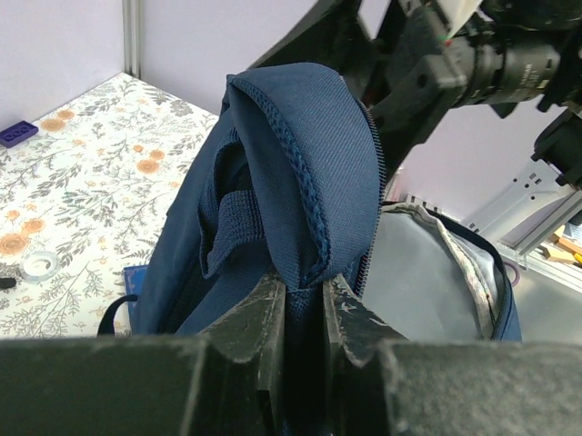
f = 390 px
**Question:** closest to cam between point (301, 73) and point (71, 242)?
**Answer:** point (301, 73)

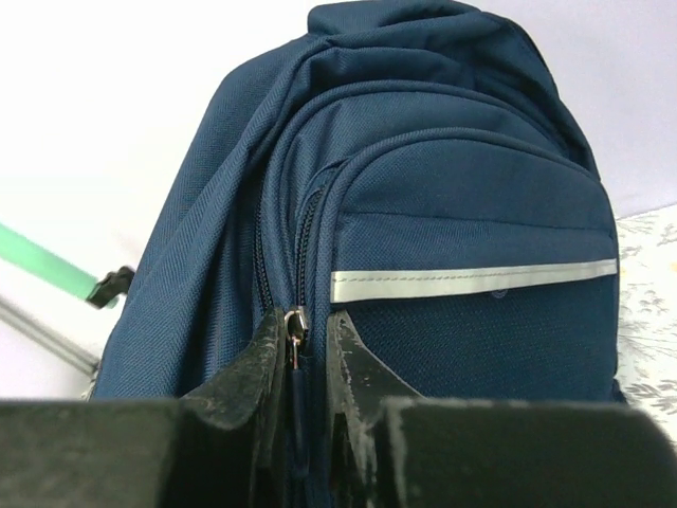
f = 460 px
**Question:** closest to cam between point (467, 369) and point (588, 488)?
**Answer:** point (588, 488)

